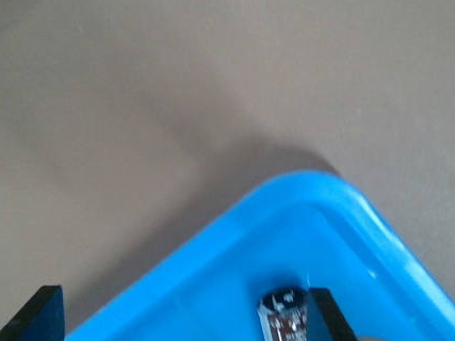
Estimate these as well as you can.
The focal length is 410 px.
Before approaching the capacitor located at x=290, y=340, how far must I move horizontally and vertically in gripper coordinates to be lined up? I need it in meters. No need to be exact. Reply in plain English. It's 0.05 meters to the right and 0.04 meters down in the gripper's frame.
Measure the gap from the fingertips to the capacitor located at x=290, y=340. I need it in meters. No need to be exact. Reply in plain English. Around 0.07 meters, I'd say.
